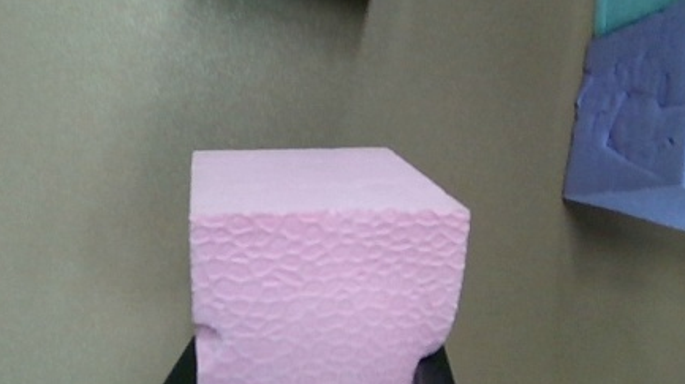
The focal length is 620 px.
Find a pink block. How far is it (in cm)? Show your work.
Position in the image: (329, 252)
Opposite edges: (193, 314), (457, 305)
Size in the image = sqrt((457 - 193)**2 + (314 - 305)**2) = 264 px
Actual size ~ 5.6 cm
Depth = focal length * actual size / size in the image = 620 * 5.6 / 264 = 13.2 cm
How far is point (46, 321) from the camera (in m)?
0.18
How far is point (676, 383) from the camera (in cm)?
23.6
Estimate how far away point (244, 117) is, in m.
0.20
